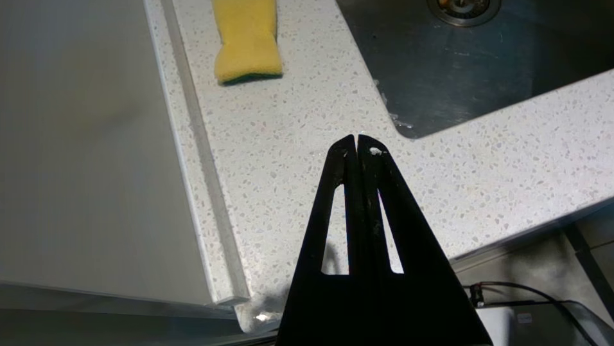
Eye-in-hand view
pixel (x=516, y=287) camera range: 97.6 cm.
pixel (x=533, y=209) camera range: 31.7 cm.
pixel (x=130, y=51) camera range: 28.5 cm.
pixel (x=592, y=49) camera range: 59.3 cm.
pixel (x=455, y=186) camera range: 32.9 cm.
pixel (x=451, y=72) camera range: 60.4 cm.
